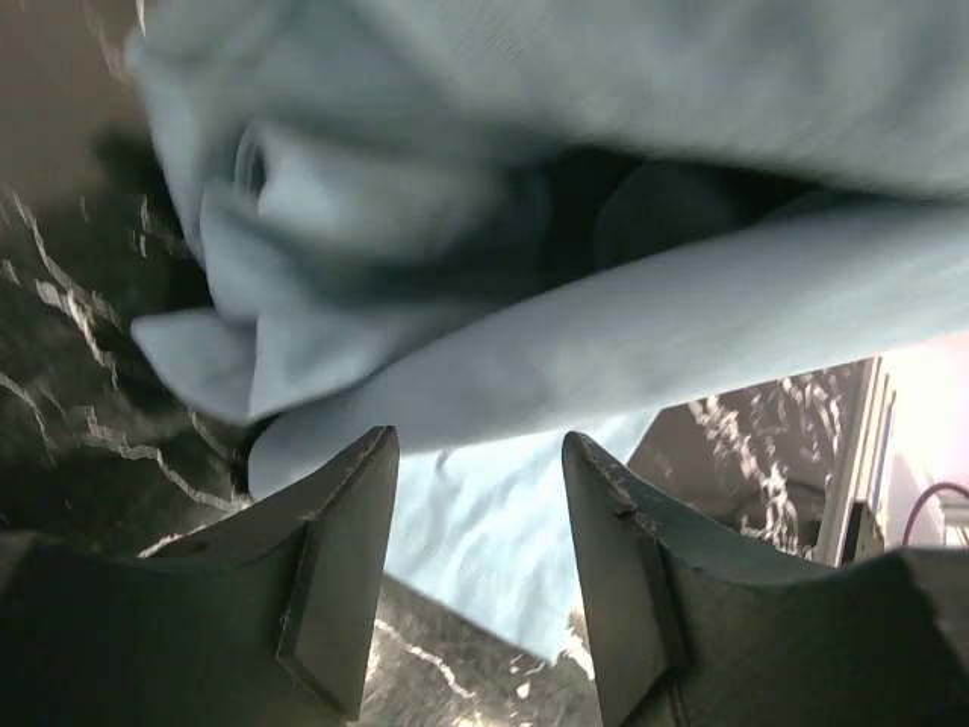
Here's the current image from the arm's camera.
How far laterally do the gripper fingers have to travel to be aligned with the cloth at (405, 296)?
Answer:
It comes to 3.2 centimeters left.
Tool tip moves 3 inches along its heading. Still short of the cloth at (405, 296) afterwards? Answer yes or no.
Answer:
Yes.
